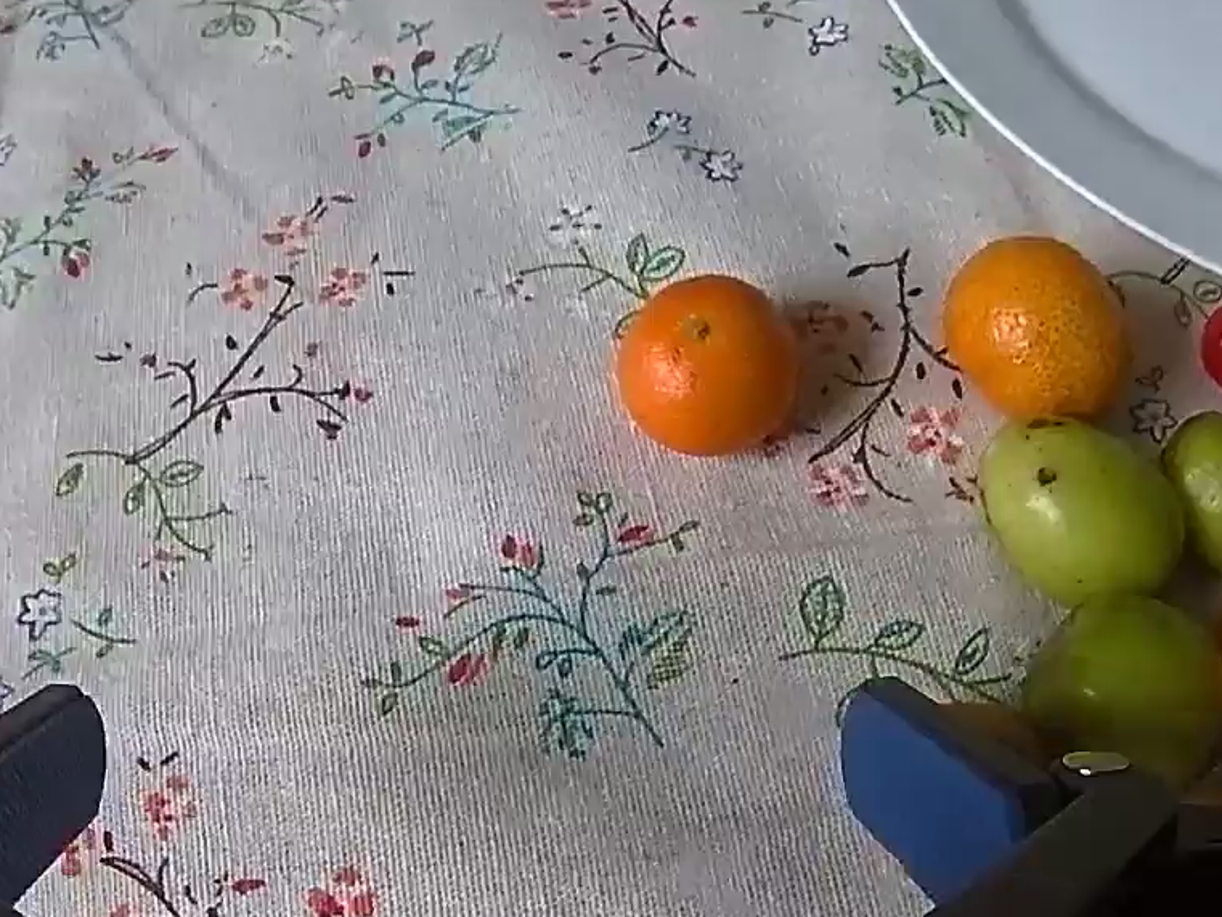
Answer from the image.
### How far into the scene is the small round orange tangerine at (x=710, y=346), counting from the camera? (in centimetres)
18.6 centimetres from the camera.

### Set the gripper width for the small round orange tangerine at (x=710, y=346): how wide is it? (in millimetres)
Just about 30 millimetres.

